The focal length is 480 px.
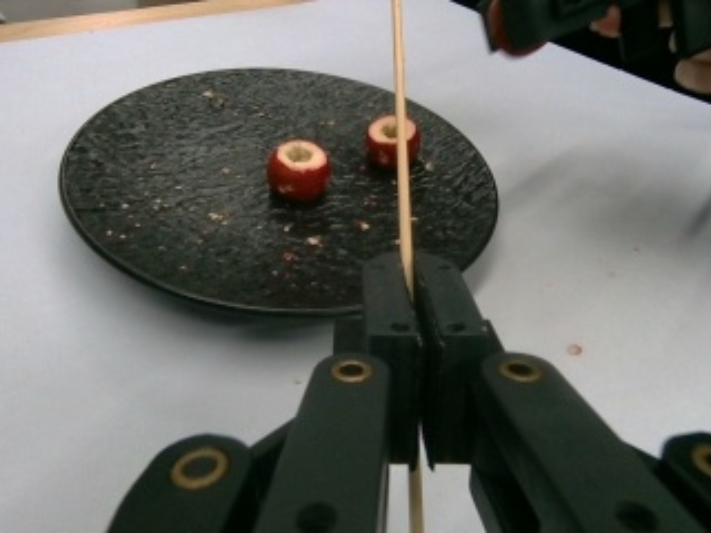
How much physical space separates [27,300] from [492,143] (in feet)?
0.928

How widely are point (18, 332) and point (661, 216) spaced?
1.103ft

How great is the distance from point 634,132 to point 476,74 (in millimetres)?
136

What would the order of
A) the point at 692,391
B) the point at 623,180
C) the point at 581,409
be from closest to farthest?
the point at 581,409
the point at 692,391
the point at 623,180

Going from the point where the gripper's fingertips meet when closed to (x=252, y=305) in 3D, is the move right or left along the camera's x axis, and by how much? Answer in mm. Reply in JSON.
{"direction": "left", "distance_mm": 46}

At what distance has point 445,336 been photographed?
7.5 cm

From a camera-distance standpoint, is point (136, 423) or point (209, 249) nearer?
point (136, 423)

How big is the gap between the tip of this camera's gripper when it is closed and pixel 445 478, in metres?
0.079

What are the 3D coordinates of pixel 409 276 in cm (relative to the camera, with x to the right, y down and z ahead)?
(1.1, 0.2, 10.1)

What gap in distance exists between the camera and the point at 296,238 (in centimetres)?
21.7

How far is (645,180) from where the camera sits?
32.2cm

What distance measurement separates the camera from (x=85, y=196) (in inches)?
7.86

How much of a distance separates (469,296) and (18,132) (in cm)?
28.3

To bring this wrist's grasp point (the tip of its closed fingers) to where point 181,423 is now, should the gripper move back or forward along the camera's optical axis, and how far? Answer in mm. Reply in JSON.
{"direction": "forward", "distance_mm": 46}

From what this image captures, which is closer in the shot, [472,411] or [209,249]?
[472,411]

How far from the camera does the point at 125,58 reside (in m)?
0.346

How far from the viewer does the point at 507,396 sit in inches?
2.52

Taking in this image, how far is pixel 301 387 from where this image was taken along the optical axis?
0.574ft

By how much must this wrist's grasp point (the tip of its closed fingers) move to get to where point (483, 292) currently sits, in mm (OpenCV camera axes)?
(50, 4, 111)

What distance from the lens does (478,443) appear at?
75 millimetres

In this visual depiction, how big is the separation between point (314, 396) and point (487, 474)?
3.0 centimetres

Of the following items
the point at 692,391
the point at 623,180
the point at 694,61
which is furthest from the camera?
the point at 623,180

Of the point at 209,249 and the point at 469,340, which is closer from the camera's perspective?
the point at 469,340

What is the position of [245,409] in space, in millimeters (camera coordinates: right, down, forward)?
(-38, 49, 166)

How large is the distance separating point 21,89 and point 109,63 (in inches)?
2.49

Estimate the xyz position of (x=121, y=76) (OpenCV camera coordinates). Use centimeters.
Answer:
(-15.9, -12.9, 32.5)

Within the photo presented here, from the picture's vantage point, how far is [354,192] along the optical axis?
25.0 cm
